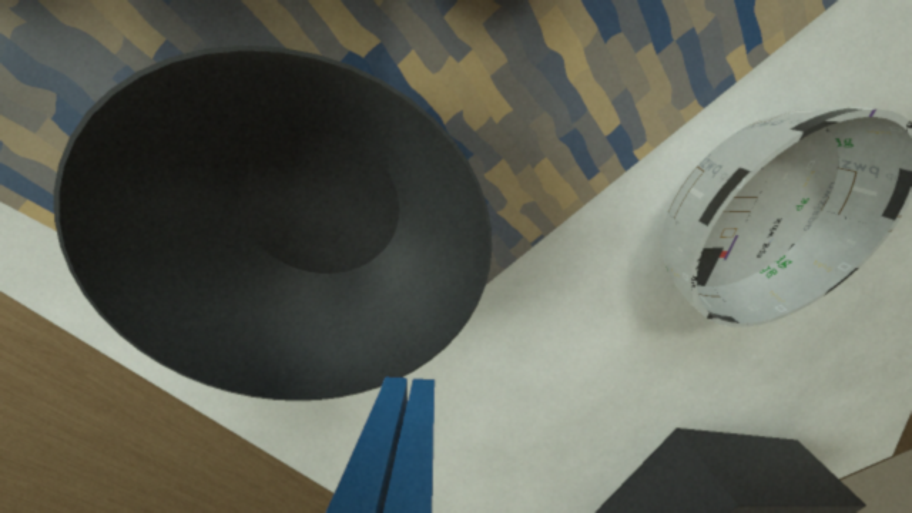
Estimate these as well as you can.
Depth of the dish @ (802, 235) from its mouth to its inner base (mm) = 29
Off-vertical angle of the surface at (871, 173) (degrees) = 11
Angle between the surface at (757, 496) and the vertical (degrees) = 0
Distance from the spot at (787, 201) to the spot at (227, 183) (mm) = 282
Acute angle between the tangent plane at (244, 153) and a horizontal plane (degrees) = 45
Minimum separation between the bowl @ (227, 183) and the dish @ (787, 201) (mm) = 110
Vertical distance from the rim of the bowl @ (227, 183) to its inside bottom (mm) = 48
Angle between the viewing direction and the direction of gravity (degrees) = 32
